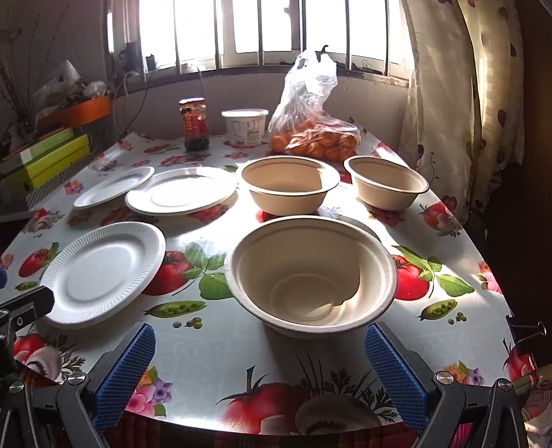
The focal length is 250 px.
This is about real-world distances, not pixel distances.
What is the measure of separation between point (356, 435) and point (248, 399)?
3.03 inches

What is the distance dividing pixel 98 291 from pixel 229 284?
0.536 ft

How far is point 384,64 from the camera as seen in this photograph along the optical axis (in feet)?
2.259

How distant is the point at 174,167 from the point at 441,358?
21.88 inches

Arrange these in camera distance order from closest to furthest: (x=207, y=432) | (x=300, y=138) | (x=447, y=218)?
(x=207, y=432)
(x=447, y=218)
(x=300, y=138)

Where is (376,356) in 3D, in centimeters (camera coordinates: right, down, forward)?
(4.5, 5.6, 9.1)

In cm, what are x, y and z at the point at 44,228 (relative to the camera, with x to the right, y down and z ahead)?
(-43.5, -0.7, 32.5)

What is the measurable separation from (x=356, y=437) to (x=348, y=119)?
78.5cm

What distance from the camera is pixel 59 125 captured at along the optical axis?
559 mm

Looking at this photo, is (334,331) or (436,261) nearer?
(334,331)

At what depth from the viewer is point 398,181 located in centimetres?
37.9

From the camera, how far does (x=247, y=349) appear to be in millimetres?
170

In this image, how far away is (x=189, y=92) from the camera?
0.739m

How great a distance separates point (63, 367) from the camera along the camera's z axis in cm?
13.1

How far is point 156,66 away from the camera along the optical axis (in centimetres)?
71.5

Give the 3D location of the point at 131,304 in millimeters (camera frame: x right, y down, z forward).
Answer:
(-137, 74, 200)

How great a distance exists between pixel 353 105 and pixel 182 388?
0.864 m

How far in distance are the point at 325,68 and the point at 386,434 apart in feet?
1.785

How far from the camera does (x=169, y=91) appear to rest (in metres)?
0.731

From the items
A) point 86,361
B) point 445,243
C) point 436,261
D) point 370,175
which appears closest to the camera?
point 86,361

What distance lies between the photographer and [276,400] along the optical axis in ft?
0.442

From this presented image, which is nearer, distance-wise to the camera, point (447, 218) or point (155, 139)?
point (447, 218)

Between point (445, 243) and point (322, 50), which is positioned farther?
point (322, 50)
